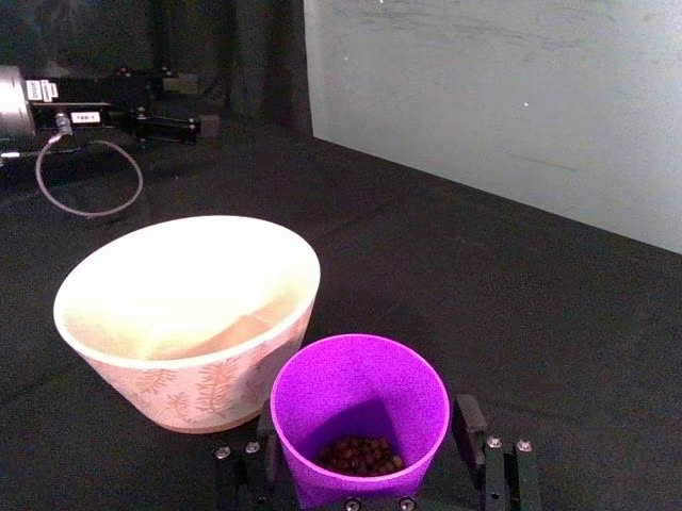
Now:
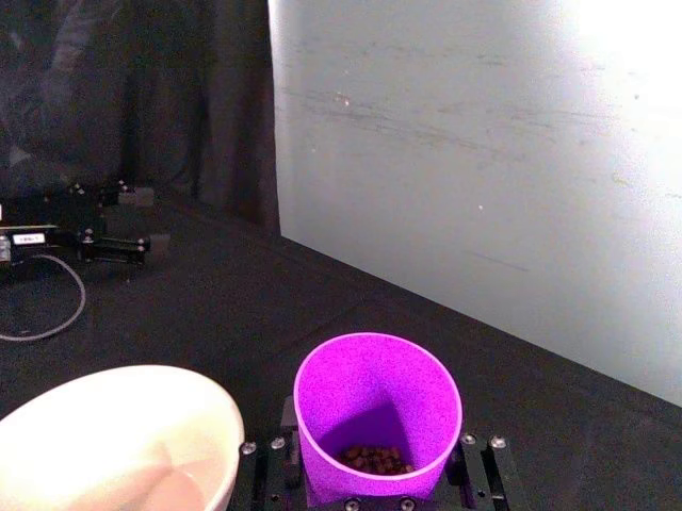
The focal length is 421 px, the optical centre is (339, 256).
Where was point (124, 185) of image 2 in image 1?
[167, 71]
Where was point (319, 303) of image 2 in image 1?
[363, 193]
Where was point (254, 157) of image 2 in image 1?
[285, 66]
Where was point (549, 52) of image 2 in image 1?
out of view
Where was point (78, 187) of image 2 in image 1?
[125, 71]
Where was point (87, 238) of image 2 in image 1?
[141, 116]
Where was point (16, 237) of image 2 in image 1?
[74, 115]
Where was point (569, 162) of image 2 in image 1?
[630, 43]
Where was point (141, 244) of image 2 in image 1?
[192, 123]
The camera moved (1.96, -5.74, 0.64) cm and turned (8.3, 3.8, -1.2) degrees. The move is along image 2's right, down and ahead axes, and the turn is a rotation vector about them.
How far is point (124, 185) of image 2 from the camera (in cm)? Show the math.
Same point in image 1: (167, 71)
Lens distortion: small
Corrected for the turn = (167, 71) rotated by (-8.3, -3.8, 1.2) degrees = (147, 132)
Parallax in y = 132 - 185 = -53 px
Pixels from centre = 132 - 256 = -124 px
Depth = (focal length * move down - pixels from centre * move ahead) / parallax = (421 * (-5.74) - (-124) * 0.64) / (-53) = (-2416.54 - (-79.36)) / (-53) = -2337.18 / (-53) = 44.1 cm
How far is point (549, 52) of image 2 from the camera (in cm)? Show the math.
Same point in image 1: out of view, so can't triangulate
Depth: about 60.7 cm
